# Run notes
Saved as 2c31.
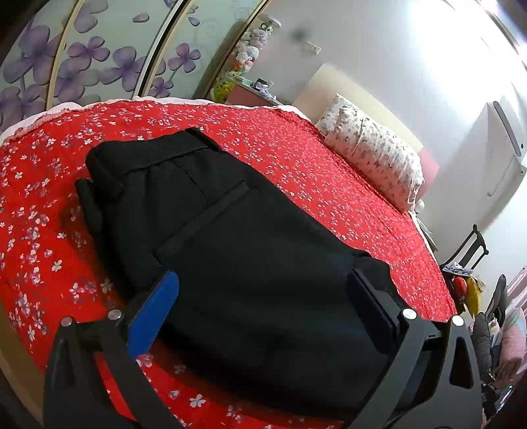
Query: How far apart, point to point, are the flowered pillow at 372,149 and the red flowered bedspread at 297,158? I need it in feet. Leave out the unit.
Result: 2.3
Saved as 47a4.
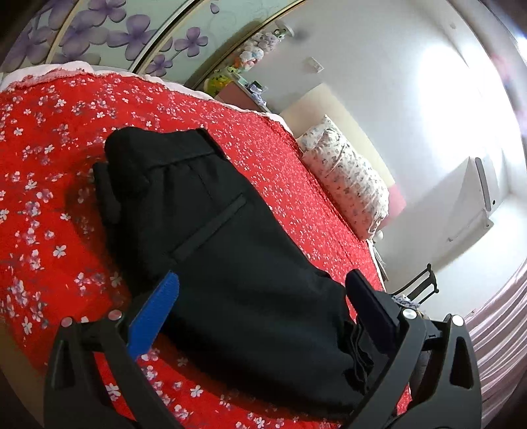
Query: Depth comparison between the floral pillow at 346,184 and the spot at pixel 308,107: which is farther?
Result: spot at pixel 308,107
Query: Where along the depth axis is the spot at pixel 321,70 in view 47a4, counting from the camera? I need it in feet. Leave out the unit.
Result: 5.0
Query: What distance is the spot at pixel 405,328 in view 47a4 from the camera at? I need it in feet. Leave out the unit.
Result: 0.2
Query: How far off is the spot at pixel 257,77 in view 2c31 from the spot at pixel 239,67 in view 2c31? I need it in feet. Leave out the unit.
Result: 0.7
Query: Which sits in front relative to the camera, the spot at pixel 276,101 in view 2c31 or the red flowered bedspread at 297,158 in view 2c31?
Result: red flowered bedspread at 297,158 in view 2c31
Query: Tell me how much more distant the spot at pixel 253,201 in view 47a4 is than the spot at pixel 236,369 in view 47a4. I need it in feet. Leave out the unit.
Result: 0.5
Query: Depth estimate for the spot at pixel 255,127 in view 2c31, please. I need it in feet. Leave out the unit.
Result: 1.8
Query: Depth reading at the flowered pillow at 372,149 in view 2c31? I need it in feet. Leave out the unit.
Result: 3.2
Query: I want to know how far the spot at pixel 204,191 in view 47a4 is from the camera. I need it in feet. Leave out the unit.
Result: 0.6
